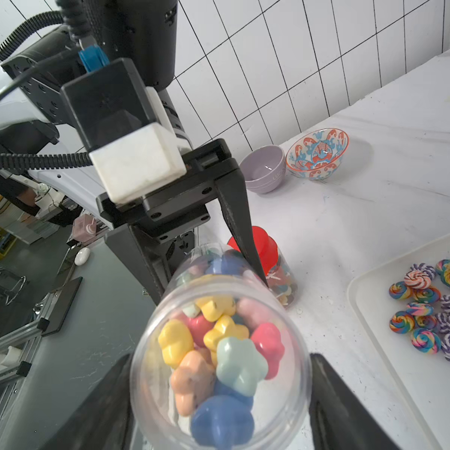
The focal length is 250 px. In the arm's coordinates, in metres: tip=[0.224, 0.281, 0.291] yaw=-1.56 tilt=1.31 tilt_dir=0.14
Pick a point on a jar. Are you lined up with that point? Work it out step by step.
Jar: pixel (222, 363)
Spot straight below the gripper: (222, 368)
Error right in the picture ≈ 0.006 m
Error up in the picture ≈ -0.003 m
Picture right, in the arm's axes = (cos(yaw), sin(yaw)) = (cos(-1.56), sin(-1.56)) = (0.011, -1.000)
Picture up, in the arm's axes = (-sin(yaw), cos(yaw)) = (1.000, 0.011)
Move = error right · picture right + error up · picture up = 0.006 · (0.011, -1.000) + (-0.003) · (1.000, 0.011) = (-0.003, -0.006) m
Target = tip + move = (0.224, 0.281) + (-0.003, -0.006) = (0.221, 0.275) m
Distance to move = √((-0.003)² + (-0.006)²) = 0.007 m
Lined up (within 0.02 m)? 0.007 < 0.02, so yes
